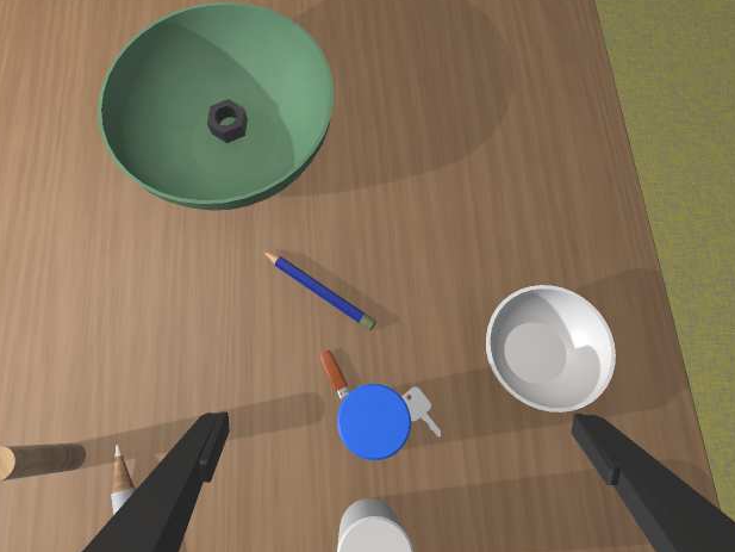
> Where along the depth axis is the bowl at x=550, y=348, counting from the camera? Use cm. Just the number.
41.7
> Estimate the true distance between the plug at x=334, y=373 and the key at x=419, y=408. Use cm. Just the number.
7.3
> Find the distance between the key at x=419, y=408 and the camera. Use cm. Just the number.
40.0
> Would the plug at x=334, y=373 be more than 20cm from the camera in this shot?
Yep
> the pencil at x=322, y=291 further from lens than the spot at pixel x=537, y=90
Nope
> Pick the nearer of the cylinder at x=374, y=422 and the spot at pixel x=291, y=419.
cylinder at x=374, y=422
